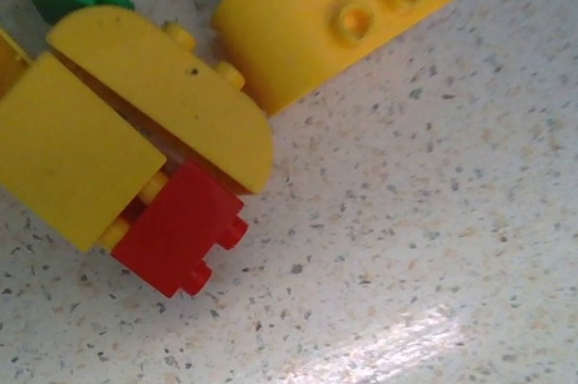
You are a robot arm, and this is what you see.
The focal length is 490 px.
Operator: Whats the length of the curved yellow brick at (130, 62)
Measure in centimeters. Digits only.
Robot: 5.9
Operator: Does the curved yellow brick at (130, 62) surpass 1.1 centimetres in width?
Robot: yes
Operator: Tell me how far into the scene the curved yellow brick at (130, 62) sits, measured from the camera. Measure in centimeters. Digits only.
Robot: 11.8
